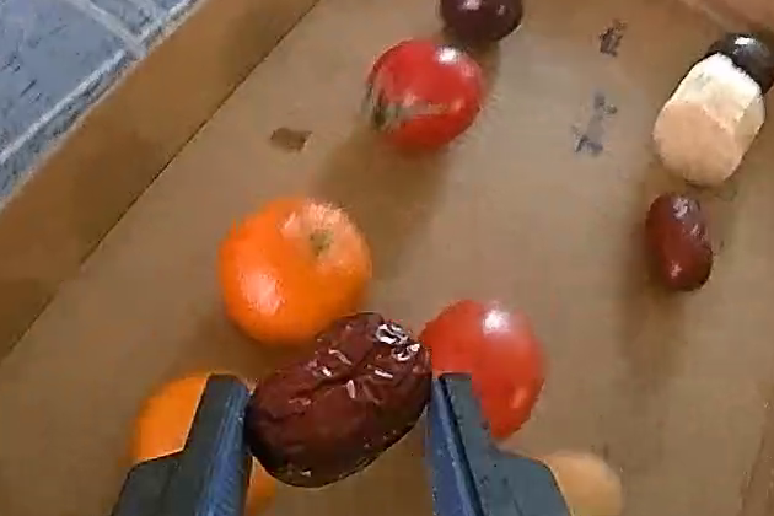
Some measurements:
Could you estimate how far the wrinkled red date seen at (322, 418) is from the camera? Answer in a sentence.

In this image, the depth of the wrinkled red date seen at (322, 418) is roughly 11.1 centimetres.

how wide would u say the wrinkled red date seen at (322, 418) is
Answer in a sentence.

From the image, the width of the wrinkled red date seen at (322, 418) is estimated at 1.9 centimetres.

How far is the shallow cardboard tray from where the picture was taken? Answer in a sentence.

Seen from the camera, the shallow cardboard tray lies at a depth of 19.1 centimetres.

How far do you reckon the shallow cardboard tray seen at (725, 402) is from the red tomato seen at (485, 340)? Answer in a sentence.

The straight-line distance between the shallow cardboard tray seen at (725, 402) and the red tomato seen at (485, 340) is 8.5 centimetres.

